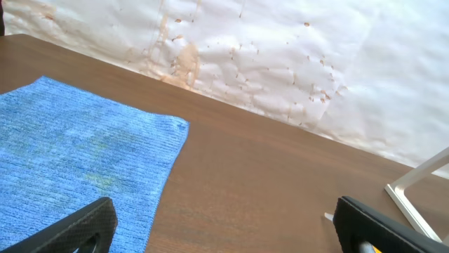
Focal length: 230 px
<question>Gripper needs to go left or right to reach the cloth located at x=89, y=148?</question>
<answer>left</answer>
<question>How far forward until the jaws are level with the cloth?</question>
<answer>approx. 7.6 inches</answer>
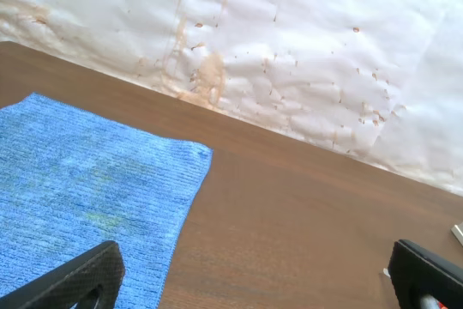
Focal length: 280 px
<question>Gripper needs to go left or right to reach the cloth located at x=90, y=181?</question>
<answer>left</answer>
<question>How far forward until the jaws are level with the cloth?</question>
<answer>approx. 7.6 inches</answer>
